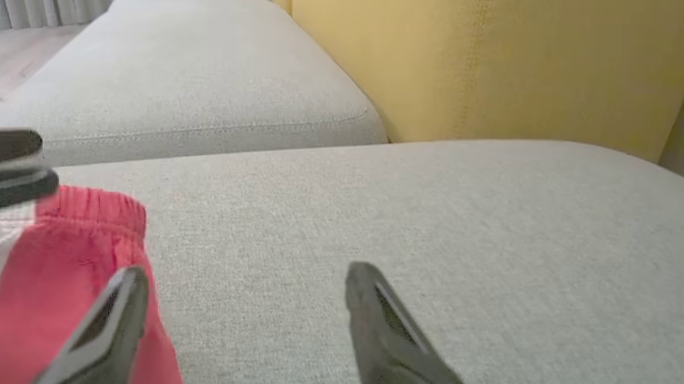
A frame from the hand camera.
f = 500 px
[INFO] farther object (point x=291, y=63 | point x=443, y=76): point x=291, y=63
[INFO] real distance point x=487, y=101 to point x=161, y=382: 52.3 centimetres
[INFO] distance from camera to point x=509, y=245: 33.7 centimetres
